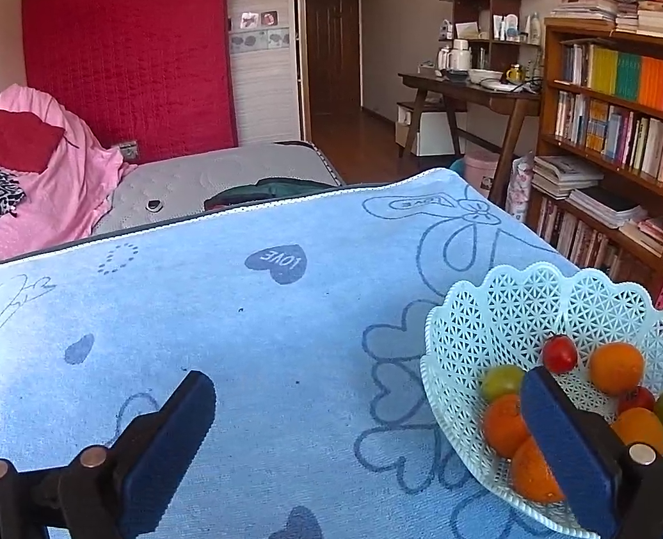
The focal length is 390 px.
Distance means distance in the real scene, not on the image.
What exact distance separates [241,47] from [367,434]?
11.048ft

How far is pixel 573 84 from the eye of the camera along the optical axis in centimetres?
131.4

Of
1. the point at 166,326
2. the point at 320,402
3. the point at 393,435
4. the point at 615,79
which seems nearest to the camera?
the point at 393,435

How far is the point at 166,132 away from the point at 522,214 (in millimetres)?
2540

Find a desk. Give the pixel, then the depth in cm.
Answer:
(474, 96), 165.6 cm

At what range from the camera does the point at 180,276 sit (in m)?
0.394

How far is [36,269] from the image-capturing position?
0.417 m

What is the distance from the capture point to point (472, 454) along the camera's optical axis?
0.494ft

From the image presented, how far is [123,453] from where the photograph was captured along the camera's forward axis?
0.065m

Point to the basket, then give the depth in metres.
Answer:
[532,301], 0.269 metres

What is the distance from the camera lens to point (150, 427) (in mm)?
75

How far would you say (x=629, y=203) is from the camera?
4.218 feet

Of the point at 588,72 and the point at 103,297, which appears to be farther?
the point at 588,72

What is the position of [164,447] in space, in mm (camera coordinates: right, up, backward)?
(-37, -39, -74)

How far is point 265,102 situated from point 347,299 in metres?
3.168

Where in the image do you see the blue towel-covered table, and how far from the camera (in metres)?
(256,326), 0.322 metres

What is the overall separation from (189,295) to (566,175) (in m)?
1.611

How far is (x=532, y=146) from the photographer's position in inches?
73.53

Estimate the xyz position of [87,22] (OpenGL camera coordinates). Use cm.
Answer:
(-196.8, 189.0, -218.4)

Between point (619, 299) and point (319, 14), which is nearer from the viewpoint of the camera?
point (619, 299)
